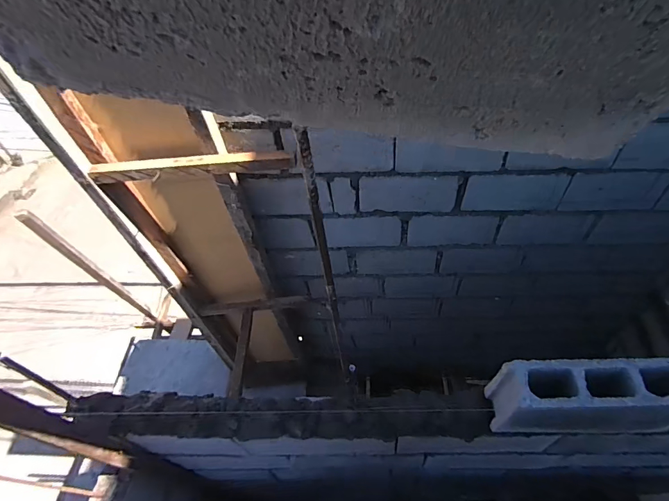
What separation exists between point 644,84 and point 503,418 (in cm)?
76.8

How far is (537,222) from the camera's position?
1553mm

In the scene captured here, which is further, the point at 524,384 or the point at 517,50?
the point at 524,384

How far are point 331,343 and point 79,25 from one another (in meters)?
2.298

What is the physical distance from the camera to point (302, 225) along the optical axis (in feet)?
5.445

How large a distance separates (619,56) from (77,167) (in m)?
1.423

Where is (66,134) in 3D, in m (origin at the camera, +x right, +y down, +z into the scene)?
(-0.765, -0.337, 1.194)

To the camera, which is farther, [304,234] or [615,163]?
[304,234]

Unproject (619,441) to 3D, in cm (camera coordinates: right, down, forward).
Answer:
(76.7, 51.6, 93.4)

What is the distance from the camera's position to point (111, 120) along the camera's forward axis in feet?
4.073

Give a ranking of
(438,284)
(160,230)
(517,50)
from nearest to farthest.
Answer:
(517,50) → (160,230) → (438,284)

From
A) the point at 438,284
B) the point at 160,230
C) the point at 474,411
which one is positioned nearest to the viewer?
the point at 474,411

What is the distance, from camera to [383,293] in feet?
6.762

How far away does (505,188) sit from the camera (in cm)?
143.9

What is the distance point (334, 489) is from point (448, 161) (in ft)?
4.606

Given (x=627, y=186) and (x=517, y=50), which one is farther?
(x=627, y=186)

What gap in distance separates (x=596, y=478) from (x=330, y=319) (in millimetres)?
1471

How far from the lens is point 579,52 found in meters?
0.175

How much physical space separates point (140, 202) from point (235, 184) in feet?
1.167

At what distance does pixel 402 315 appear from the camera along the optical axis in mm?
2258

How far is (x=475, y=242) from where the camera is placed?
5.475ft

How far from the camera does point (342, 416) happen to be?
0.878 m

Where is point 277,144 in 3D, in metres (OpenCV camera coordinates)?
(-0.192, -0.371, 1.353)
